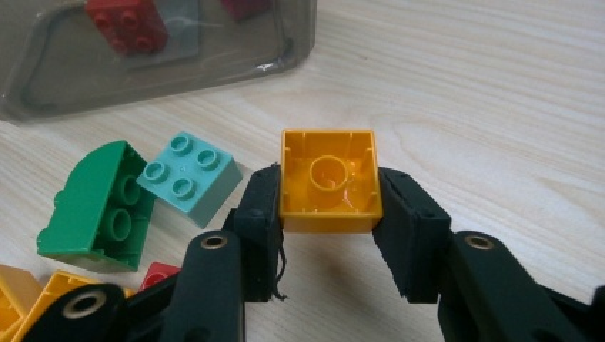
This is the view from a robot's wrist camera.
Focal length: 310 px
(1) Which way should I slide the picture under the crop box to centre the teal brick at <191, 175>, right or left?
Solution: right
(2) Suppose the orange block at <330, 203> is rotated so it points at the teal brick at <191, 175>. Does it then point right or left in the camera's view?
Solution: left
